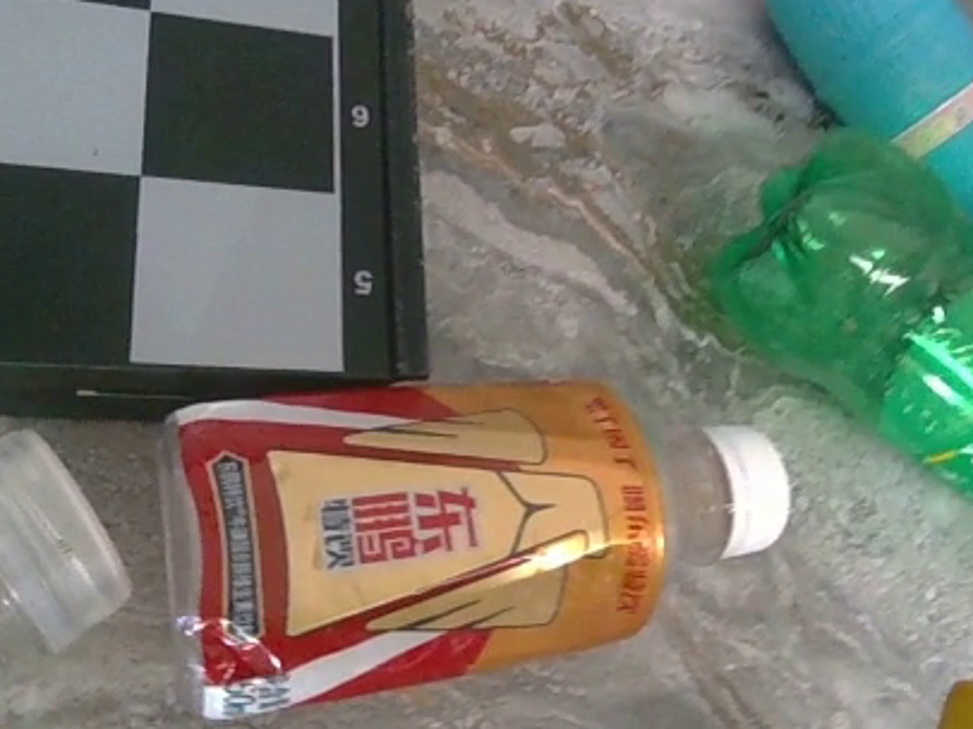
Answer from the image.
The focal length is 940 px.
narrower than 4 cm, the orange-label bottle @ (x=434, y=567)? Return a boolean. Answer: False
